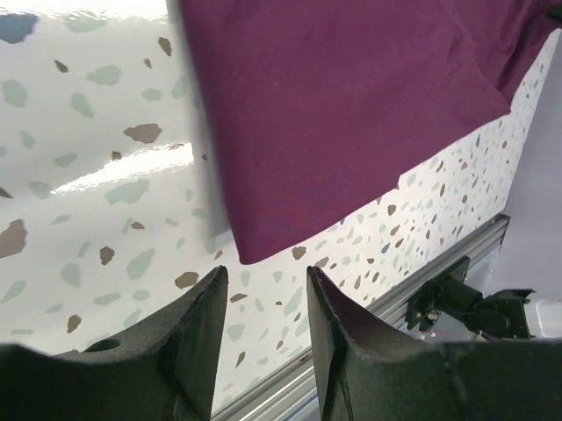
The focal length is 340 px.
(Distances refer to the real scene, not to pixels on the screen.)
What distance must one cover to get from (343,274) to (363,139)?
0.604ft

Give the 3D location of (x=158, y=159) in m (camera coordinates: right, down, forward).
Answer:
(-0.080, -0.034, 0.212)

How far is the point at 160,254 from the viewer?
0.24m

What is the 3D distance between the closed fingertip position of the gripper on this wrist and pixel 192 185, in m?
0.11

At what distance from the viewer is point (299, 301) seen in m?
0.36

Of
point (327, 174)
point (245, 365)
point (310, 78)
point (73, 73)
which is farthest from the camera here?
point (245, 365)

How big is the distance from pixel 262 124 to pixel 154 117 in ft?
0.21

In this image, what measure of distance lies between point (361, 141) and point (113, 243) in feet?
0.65

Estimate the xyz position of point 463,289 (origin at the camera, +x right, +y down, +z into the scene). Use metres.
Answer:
(0.304, 0.132, 0.584)

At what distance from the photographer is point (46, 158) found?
17.4 centimetres

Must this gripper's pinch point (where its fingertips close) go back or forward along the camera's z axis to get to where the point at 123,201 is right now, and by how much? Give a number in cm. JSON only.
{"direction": "forward", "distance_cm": 5.9}

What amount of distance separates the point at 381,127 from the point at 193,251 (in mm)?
185

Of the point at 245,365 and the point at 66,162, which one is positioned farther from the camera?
the point at 245,365

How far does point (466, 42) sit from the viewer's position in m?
0.37

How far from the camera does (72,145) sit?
0.587 feet

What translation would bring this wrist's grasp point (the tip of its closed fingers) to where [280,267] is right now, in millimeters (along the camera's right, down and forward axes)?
(2, 27, 177)

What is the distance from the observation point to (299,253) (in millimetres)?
336

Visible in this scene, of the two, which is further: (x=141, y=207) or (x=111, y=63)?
(x=141, y=207)

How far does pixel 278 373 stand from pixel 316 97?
307 millimetres

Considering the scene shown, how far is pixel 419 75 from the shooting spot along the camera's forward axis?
0.31 meters

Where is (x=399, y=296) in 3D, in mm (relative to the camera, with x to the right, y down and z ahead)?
(177, 130, 535)

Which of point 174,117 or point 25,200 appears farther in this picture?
point 174,117

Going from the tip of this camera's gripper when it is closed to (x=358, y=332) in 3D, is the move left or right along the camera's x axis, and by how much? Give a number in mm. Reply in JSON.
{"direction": "right", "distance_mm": 25}

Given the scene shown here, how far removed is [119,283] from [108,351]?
7.00 inches

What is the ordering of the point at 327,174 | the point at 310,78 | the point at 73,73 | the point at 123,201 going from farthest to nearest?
the point at 327,174
the point at 310,78
the point at 123,201
the point at 73,73

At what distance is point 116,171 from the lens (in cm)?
19.8

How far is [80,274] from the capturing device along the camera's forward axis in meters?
0.21
